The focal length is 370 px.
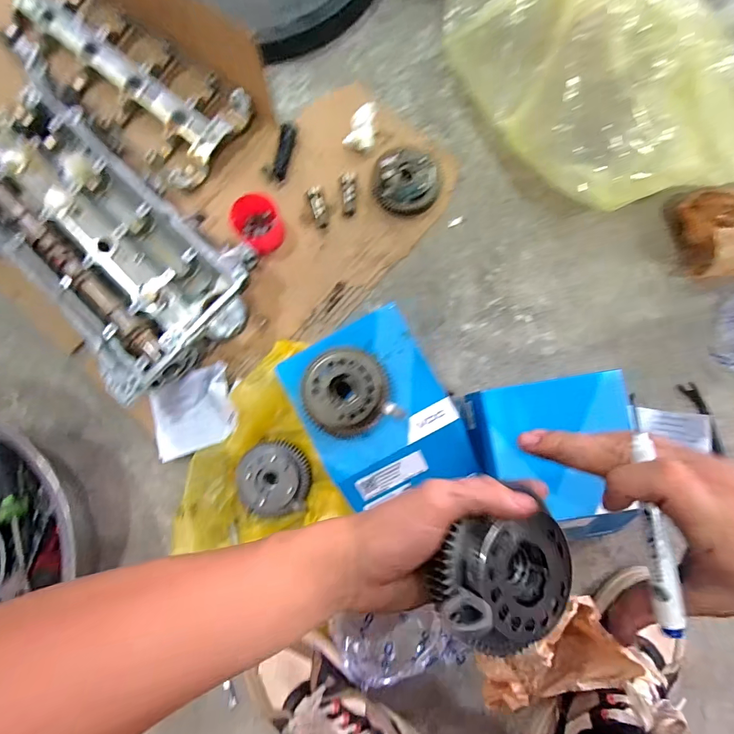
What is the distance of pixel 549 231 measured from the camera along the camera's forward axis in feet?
1.753

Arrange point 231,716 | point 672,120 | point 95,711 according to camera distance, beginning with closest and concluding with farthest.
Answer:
point 95,711 < point 672,120 < point 231,716

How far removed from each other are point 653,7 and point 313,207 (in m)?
0.412

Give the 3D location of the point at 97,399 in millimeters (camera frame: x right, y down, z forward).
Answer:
(-379, 47, 527)

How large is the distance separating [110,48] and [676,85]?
2.469ft

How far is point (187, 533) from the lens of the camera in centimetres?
46.2

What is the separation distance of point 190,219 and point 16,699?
0.475 metres

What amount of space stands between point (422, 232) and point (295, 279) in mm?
196

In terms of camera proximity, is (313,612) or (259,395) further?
(259,395)

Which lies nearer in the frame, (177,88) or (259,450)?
(259,450)

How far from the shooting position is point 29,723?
13.3 centimetres

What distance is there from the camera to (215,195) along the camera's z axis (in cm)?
55.2

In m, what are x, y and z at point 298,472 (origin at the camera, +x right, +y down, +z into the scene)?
(-0.089, 0.138, 0.482)

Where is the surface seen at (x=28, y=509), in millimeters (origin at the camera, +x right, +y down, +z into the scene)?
(-427, 180, 470)

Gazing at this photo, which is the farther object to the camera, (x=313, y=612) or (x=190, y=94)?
(x=190, y=94)

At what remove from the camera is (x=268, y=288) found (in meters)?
0.543

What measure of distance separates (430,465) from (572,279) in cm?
33.5

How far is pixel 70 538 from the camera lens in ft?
1.302

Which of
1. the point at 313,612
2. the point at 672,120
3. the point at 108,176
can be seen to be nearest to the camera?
the point at 313,612

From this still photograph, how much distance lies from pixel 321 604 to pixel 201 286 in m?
0.435

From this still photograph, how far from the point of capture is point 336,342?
421 mm

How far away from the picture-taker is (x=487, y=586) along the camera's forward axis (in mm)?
198

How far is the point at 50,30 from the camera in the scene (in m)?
0.596
